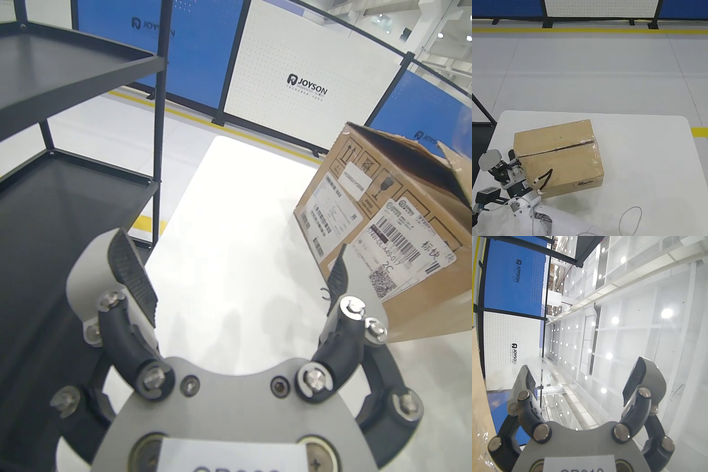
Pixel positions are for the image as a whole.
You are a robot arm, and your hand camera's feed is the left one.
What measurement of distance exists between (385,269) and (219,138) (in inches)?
17.61

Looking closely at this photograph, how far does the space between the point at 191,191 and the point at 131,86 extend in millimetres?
2544

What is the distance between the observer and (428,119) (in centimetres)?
203.9

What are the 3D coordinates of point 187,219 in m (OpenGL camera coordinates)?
(-0.069, 0.025, -0.304)

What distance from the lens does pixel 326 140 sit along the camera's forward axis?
2330 millimetres

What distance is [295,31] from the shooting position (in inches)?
67.92

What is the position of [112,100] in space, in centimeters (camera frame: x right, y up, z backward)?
(-115.9, 127.5, -192.7)

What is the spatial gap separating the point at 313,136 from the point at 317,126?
0.375ft

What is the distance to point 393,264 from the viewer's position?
207 mm

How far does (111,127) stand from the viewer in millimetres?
1613

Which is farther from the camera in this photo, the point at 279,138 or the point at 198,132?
the point at 279,138

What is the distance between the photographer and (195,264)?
0.849 ft

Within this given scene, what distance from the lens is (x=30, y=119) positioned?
20.3cm

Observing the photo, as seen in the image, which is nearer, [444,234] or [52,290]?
[444,234]

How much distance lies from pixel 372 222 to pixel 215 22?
7.759 ft

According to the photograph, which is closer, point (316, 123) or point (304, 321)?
point (304, 321)

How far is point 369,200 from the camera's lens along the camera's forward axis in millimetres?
240
